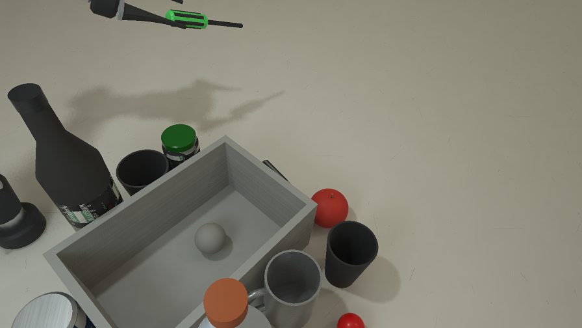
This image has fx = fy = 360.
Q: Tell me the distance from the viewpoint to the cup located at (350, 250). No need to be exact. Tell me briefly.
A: Its depth is about 570 mm.
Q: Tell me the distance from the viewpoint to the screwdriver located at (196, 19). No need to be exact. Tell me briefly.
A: Its depth is about 563 mm.
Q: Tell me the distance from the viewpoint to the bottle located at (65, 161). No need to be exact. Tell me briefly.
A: Its depth is about 415 mm.
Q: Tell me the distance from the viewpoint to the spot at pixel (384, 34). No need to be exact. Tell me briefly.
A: Its depth is about 1095 mm.
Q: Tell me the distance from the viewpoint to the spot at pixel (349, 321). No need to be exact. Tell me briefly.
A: Its depth is about 493 mm.
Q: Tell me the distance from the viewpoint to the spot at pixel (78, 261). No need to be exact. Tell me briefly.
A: Its depth is about 479 mm.
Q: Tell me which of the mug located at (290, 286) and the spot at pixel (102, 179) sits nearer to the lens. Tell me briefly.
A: Closer: the spot at pixel (102, 179)
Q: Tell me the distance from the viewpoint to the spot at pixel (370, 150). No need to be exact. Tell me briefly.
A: Depth: 767 mm.
